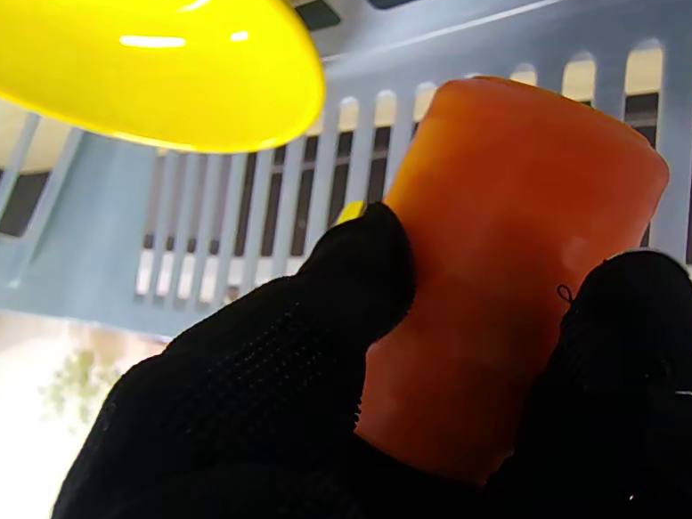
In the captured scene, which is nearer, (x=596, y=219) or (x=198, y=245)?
(x=596, y=219)

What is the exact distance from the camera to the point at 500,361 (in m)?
0.103

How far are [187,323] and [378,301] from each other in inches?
7.75

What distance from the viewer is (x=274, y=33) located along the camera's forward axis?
0.513 feet

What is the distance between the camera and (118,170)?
1.017ft

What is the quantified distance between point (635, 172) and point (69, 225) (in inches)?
12.07

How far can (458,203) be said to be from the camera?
0.345 feet

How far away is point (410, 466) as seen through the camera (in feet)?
0.351

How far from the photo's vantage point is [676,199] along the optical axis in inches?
5.37

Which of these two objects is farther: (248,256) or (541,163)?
(248,256)

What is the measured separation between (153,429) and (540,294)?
7.7 centimetres

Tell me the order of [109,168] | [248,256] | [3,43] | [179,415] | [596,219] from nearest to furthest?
[179,415] → [596,219] → [3,43] → [248,256] → [109,168]

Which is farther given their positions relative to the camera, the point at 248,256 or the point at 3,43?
the point at 248,256

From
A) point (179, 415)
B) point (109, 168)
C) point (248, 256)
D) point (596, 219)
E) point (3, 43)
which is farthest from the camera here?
point (109, 168)

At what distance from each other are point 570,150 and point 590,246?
0.021 metres

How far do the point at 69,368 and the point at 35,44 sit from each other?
21.37 inches

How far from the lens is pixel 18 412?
66.8 cm

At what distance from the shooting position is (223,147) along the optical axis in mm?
226

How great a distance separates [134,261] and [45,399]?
46.5 cm

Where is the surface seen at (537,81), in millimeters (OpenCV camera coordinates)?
(69, -64, 172)

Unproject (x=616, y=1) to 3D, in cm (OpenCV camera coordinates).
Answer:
(9.0, -8.6, 15.7)

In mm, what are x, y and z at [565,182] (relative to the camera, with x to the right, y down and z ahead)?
(46, -16, 99)

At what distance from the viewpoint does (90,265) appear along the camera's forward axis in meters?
0.314
